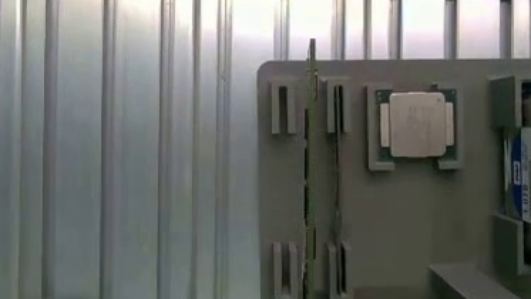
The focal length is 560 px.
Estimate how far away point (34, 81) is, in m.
0.383
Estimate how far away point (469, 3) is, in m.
0.396
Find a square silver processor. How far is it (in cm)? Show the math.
Pixel: (417, 118)
Opposite edges: (420, 93), (420, 157)
Apparent size = 157 - 93 = 64 px
Real size ≈ 4.2 cm
Distance from the camera = focal length * real size / apparent size = 560 * 4.2 / 64 = 36.8 cm
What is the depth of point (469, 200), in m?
0.386
